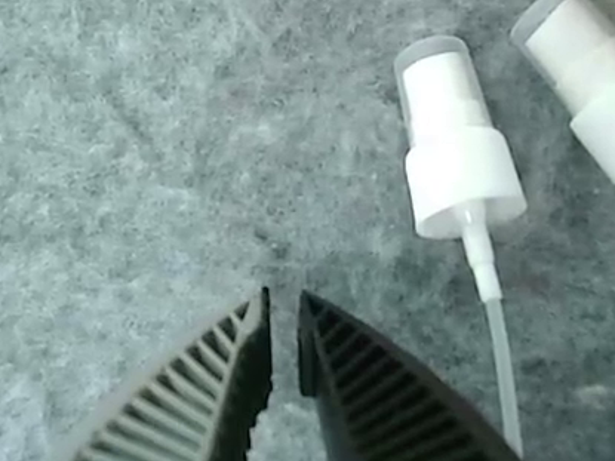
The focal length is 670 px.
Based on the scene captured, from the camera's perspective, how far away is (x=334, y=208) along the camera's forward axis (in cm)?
14.3

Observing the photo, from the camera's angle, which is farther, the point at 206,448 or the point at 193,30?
the point at 193,30

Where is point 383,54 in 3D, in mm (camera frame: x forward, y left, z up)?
(147, -17, 39)

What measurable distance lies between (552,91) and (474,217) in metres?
0.040

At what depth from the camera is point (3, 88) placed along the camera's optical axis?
163 mm

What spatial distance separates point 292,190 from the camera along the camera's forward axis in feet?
0.478

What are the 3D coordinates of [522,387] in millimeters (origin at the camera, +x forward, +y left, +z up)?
(130, -43, -31)

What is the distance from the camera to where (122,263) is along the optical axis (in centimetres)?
15.0

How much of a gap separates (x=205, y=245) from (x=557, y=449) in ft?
0.273

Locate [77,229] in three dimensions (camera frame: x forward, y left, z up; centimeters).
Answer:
(15.3, 5.1, 0.0)

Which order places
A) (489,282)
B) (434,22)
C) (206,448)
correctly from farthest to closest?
1. (434,22)
2. (489,282)
3. (206,448)

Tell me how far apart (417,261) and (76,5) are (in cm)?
10.1

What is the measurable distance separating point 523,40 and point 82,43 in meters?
0.101

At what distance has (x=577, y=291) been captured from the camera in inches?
5.18

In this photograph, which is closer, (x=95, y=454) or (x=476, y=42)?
(x=95, y=454)

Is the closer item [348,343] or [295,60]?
[348,343]

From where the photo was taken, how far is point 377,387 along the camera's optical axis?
0.104 metres

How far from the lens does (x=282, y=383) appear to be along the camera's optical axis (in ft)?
0.454

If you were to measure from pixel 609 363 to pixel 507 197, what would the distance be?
41 mm

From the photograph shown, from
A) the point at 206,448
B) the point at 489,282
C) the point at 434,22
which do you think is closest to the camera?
the point at 206,448

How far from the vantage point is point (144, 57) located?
0.158 metres

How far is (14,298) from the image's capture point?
0.153 metres

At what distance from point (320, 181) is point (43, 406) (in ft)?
0.252
